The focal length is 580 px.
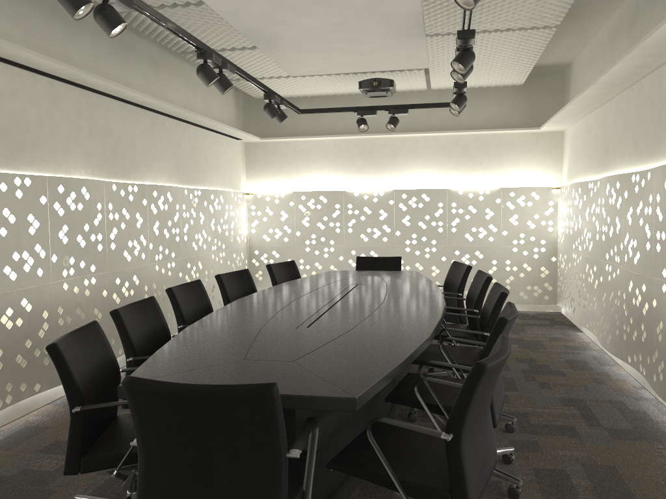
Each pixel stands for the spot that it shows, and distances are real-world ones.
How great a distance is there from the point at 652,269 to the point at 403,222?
3.55 metres

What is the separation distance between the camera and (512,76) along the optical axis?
5765 mm

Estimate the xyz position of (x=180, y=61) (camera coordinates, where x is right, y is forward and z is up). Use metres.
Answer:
(-1.42, 5.37, 1.75)

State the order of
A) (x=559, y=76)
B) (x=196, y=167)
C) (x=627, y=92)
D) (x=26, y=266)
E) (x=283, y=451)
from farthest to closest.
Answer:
1. (x=559, y=76)
2. (x=196, y=167)
3. (x=627, y=92)
4. (x=26, y=266)
5. (x=283, y=451)

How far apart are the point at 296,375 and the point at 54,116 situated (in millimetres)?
2740

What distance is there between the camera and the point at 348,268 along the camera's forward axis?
6810 millimetres

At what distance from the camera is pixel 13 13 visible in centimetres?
330

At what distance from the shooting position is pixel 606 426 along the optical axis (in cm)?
310

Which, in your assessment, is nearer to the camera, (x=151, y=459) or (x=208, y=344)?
(x=151, y=459)

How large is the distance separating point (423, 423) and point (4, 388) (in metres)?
2.31

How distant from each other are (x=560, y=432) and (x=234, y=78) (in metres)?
4.35

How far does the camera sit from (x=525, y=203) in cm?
636

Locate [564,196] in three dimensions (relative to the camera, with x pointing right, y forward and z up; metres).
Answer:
(2.54, 6.34, 0.58)

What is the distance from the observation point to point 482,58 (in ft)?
16.6

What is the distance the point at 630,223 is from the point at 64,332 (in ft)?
12.7

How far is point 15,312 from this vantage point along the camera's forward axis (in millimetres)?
3216

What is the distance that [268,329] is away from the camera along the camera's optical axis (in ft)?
8.41

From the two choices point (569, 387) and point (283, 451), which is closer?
point (283, 451)

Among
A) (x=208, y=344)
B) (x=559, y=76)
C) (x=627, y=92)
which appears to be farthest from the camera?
(x=559, y=76)

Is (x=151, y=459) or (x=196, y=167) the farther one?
(x=196, y=167)

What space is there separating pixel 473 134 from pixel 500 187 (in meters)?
0.67

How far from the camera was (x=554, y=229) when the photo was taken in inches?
250

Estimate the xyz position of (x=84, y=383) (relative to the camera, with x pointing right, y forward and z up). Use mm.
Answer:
(-859, 1991, -461)
